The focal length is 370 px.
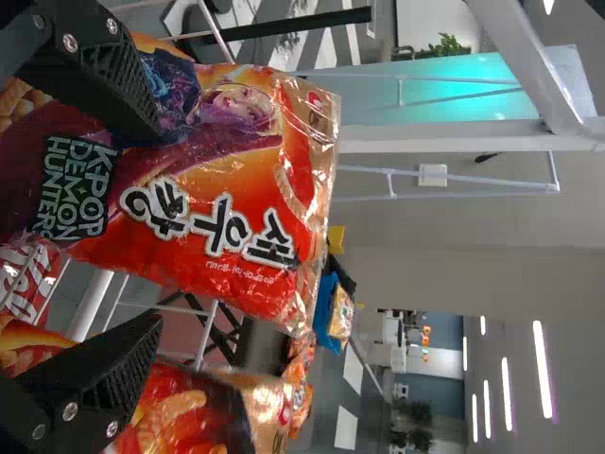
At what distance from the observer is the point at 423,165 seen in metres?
1.678

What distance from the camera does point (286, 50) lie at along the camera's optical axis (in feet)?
10.408

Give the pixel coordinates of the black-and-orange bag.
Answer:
(189, 408)

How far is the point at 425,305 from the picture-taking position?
6.709 ft

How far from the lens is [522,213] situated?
4.692 feet

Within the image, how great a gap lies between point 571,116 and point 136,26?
175.0 cm

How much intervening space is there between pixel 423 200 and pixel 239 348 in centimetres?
102.2

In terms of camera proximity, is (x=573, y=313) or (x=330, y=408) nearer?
(x=573, y=313)

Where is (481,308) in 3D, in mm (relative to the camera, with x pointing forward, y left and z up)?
(1933, -911, -439)

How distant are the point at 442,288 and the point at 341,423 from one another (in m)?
4.539

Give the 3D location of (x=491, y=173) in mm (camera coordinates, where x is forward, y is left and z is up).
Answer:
(1562, -776, 217)

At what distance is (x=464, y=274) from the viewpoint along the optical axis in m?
1.651

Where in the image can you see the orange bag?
(232, 175)

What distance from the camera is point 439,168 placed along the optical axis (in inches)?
65.38

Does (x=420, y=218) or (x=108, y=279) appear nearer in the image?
(x=108, y=279)

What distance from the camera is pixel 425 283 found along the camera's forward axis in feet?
5.919

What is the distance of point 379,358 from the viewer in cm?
736.7

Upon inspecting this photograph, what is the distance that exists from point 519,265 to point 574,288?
0.288 m

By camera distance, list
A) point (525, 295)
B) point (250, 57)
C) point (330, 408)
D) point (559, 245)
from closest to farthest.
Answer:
point (559, 245)
point (525, 295)
point (250, 57)
point (330, 408)
